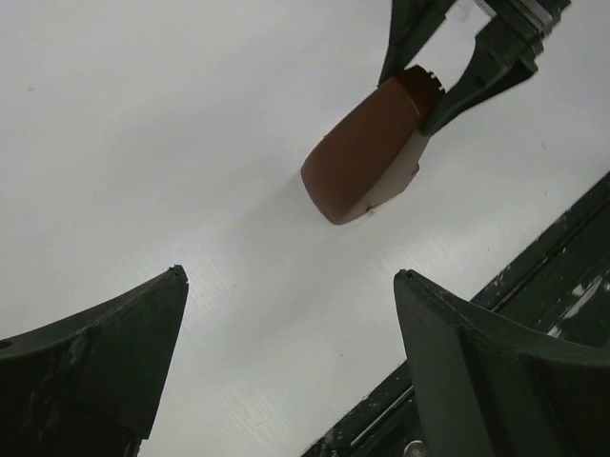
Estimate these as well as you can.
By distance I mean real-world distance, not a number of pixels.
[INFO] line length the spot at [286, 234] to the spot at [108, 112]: 0.247 m.
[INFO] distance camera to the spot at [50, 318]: 0.382 m.
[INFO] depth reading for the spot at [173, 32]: 0.450 m.
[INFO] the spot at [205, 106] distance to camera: 0.442 m.
